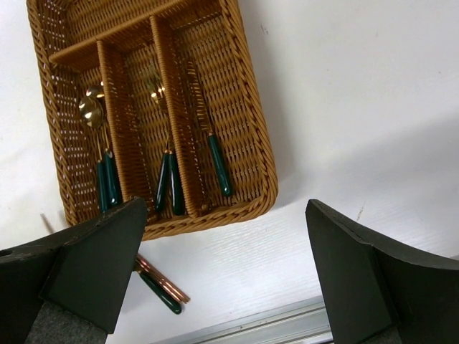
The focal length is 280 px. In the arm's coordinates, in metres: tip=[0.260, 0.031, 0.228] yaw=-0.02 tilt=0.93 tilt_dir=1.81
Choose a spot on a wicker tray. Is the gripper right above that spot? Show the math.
Wicker tray: at (90, 42)
Where the gripper would land: (279, 190)
Gap right in the image ≈ -0.249 m
Gap up in the image ≈ 0.190 m
Image right, in the arm's axes = (cos(yaw), sin(yaw)) = (cos(-0.02), sin(-0.02)) = (1.000, -0.020)
Image up, in the arm's axes = (-sin(yaw), cos(yaw)) = (0.020, 1.000)
Move = gap right × image right + gap up × image up = -0.249 × (1.000, -0.020) + 0.190 × (0.020, 1.000) = (-0.245, 0.195) m
New position = tip + move = (0.260, 0.031) + (-0.245, 0.195) = (0.015, 0.226) m
Distance to move = √((-0.245)² + 0.195²) = 0.313 m
Lined up (within 0.02 m)? 0.313 ≥ 0.02, so no
